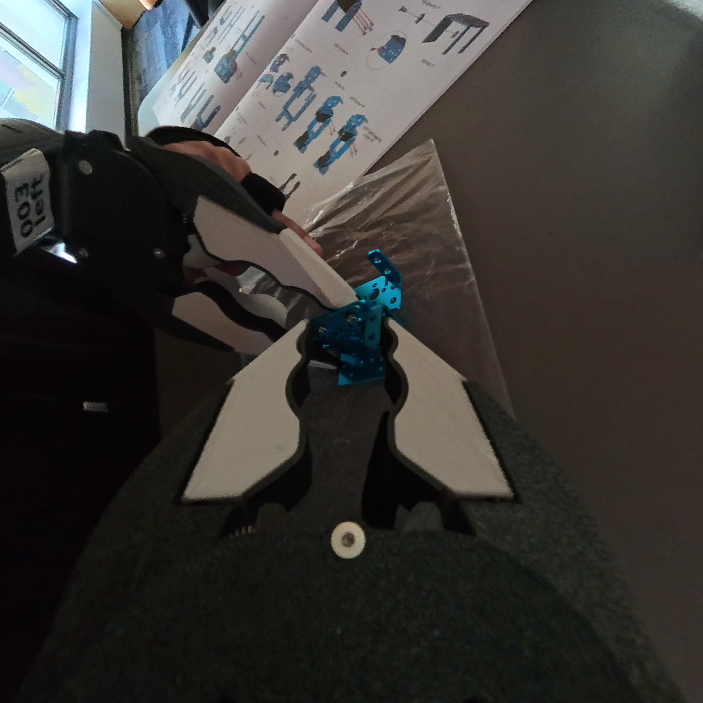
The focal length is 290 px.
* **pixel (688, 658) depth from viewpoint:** 10.2 centimeters.
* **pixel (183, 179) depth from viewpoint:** 13.6 centimeters.
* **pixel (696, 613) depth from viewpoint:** 10.3 centimeters.
